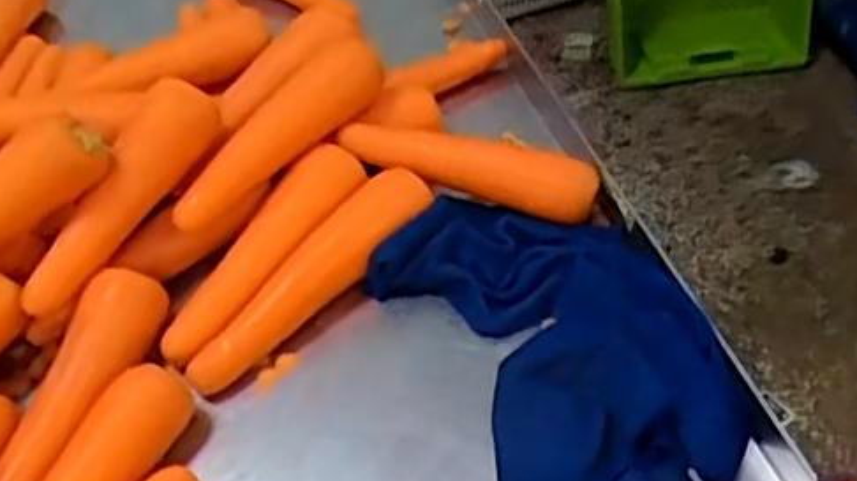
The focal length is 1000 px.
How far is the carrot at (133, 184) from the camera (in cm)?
66.5
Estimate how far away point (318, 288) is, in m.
0.666
